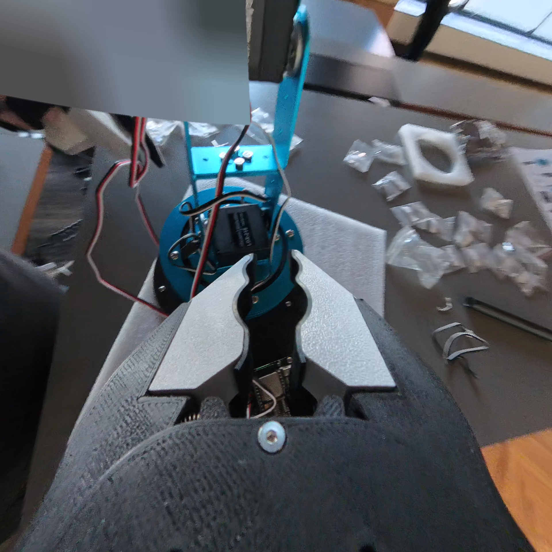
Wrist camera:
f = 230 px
which is nearer, the spot at (x=528, y=65) or the spot at (x=139, y=195)

the spot at (x=139, y=195)

The spot at (x=32, y=417): less than 0.08 m from camera? (yes/no)

no

Depth of the spot at (x=63, y=245) from the viewer?

~1.179 m

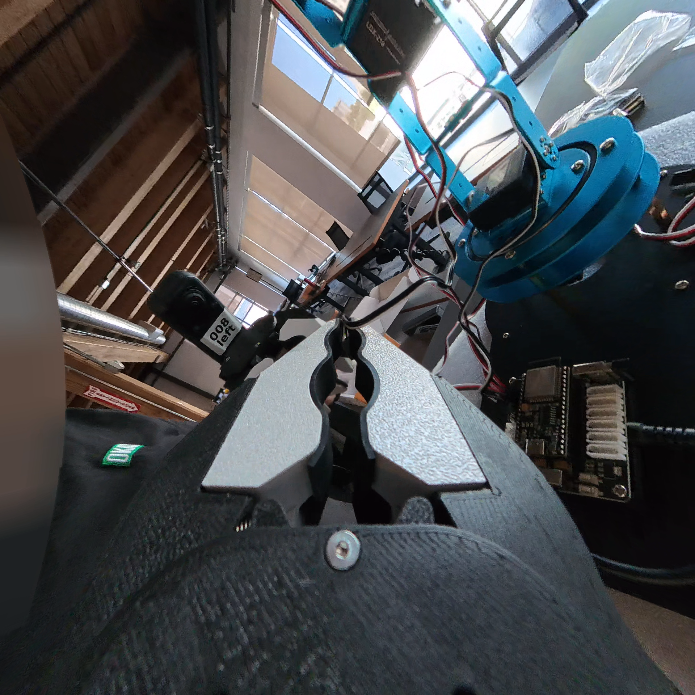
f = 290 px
which is nearer, the spot at (x=514, y=79) or the spot at (x=346, y=446)

the spot at (x=346, y=446)

The spot at (x=391, y=45): less than 0.09 m from camera? (yes/no)

no

Depth of the spot at (x=459, y=212) from the viewer?

~0.682 m

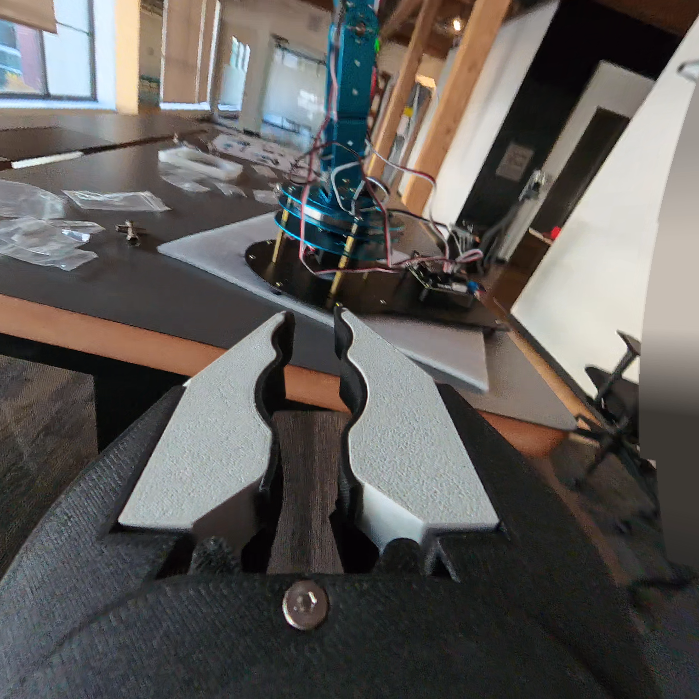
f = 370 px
which is nearer, the spot at (x=553, y=642) or the spot at (x=356, y=479)

the spot at (x=553, y=642)

The spot at (x=259, y=498): less than 0.096 m from camera? (yes/no)

yes

Depth of the spot at (x=520, y=422) from the viewer?

~0.290 m

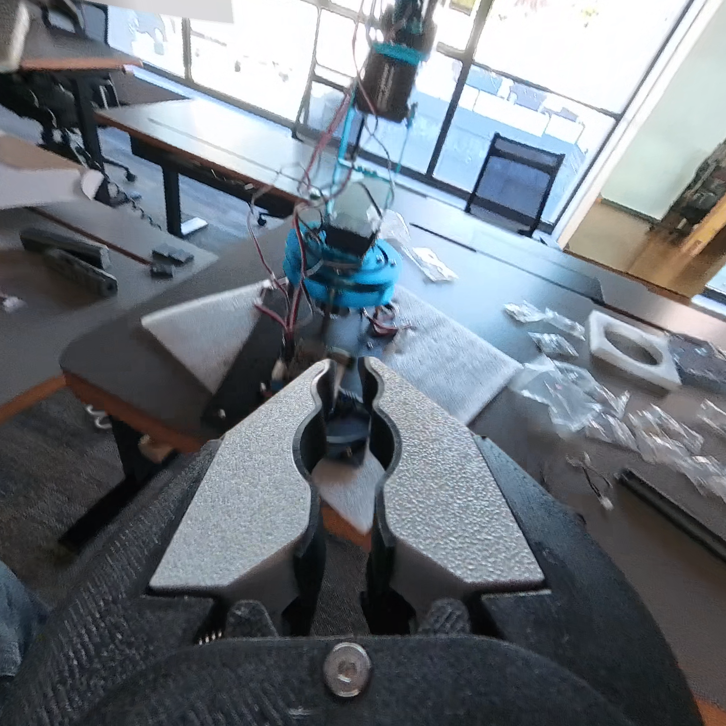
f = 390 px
which is nearer, the spot at (x=585, y=28) or the spot at (x=228, y=317)

the spot at (x=228, y=317)

The spot at (x=227, y=683): less than 0.08 m from camera? (yes/no)

yes

Depth of the spot at (x=141, y=164) from the viewer?

~3.152 m

